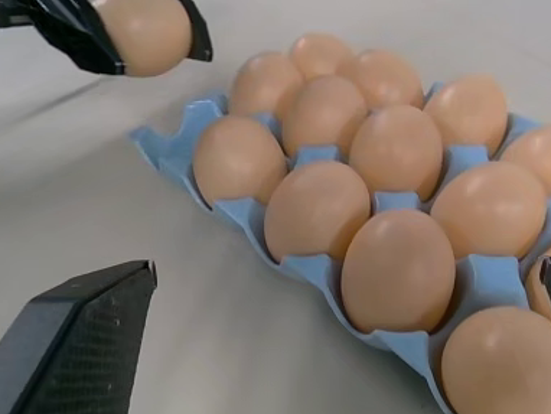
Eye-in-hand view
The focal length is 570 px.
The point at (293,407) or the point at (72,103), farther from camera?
the point at (72,103)

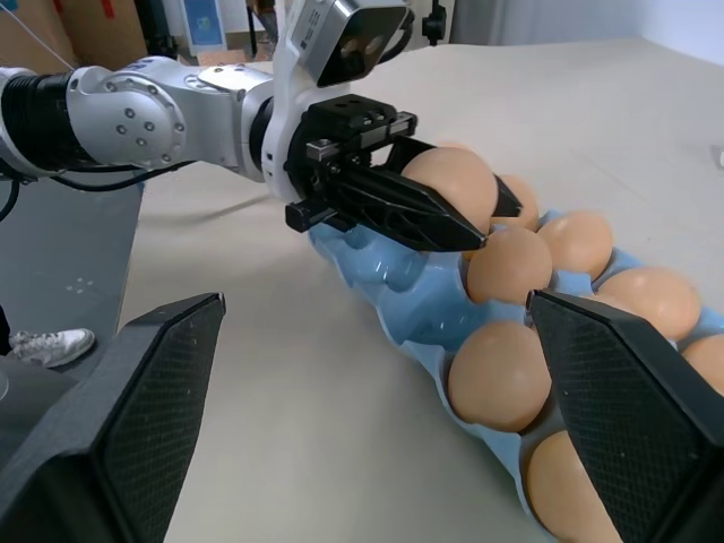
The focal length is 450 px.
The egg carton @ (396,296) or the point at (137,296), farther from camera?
the point at (137,296)

